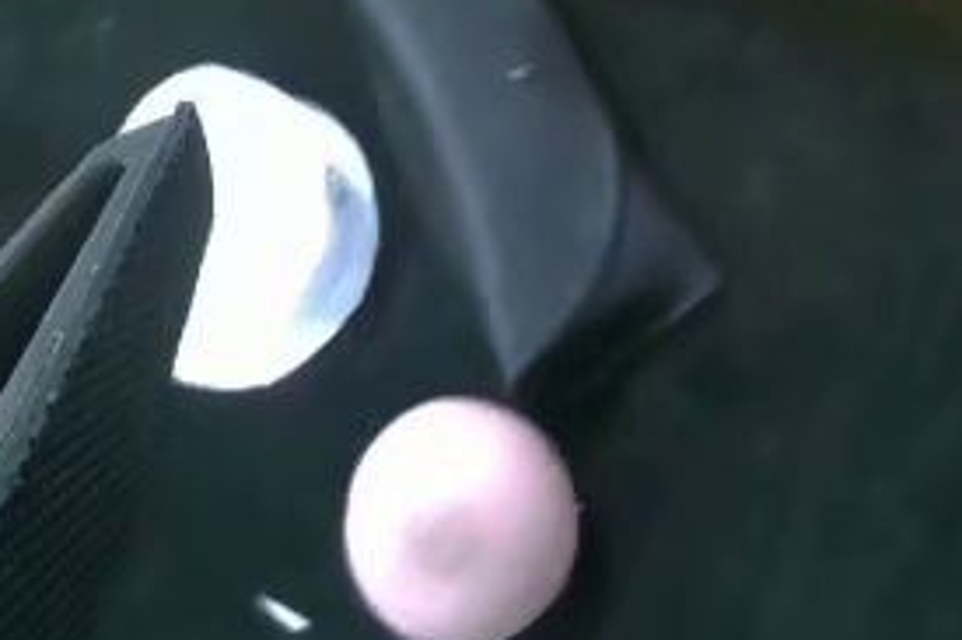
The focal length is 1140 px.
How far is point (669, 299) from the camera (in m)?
0.34
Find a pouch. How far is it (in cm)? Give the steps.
Location: (491, 145)
Edge pixels: (413, 202), (606, 111)
Apparent span = √((606 - 413)² + (202 - 111)²) = 213 px
True span ≈ 6.7 cm
Distance = focal length × true span / apparent span = 1140 × 6.7 / 213 = 35.9 cm
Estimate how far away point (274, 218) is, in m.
0.36
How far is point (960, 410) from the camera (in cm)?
31.6
